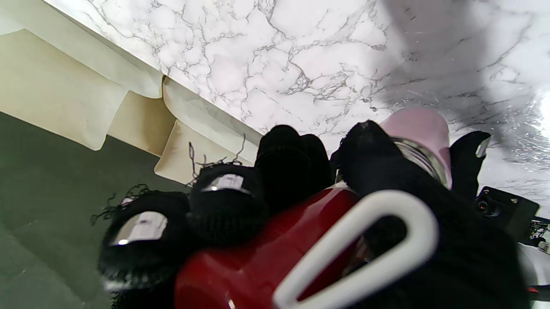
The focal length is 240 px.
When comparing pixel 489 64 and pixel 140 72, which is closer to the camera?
pixel 489 64

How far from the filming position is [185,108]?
0.601 metres

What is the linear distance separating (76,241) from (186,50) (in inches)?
16.44

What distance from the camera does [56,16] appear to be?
0.400 meters

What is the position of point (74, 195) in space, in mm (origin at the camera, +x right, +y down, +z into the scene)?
(-373, 73, 444)

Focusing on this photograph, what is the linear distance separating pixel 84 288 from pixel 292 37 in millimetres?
590

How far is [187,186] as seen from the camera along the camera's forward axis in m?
0.634

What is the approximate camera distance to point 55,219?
42.2 centimetres

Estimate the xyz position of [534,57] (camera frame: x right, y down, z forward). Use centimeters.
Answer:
(25.2, -9.5, 21.6)

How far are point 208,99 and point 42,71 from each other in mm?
290

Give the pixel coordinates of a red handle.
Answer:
[258,262]

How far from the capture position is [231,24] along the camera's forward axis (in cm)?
28.3

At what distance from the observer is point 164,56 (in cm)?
38.1

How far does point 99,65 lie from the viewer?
46.8 centimetres

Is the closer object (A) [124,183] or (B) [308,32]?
(B) [308,32]

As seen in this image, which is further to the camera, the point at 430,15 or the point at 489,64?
the point at 489,64

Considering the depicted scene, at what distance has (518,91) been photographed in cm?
25.8

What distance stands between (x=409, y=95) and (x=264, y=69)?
203mm
